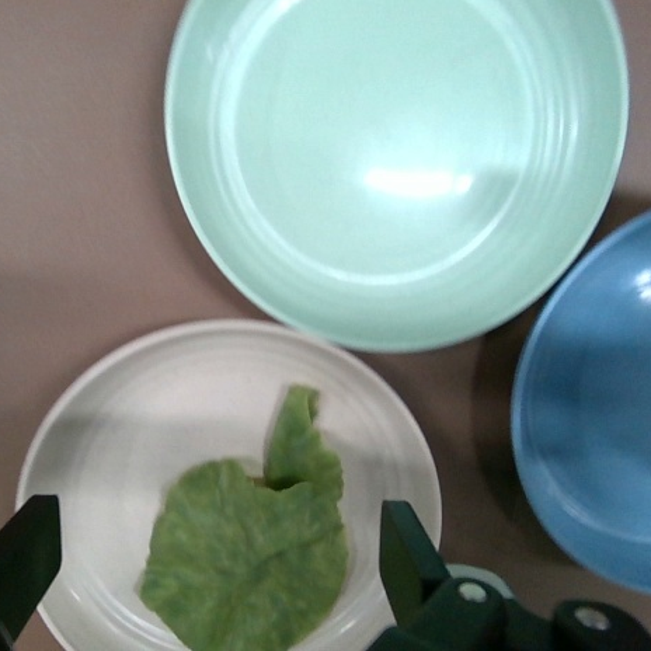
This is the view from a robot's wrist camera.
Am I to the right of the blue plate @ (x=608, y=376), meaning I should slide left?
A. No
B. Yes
A.
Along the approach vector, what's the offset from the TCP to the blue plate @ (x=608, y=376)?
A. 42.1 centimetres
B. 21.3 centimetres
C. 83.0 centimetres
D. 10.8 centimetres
D.
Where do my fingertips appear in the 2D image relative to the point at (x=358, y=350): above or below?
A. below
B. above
A.
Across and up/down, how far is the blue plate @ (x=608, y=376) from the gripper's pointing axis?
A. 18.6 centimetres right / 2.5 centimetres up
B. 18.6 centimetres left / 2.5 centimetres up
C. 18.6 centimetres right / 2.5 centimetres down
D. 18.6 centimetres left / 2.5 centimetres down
A.
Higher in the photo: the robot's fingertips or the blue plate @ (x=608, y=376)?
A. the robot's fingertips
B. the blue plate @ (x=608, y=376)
B.
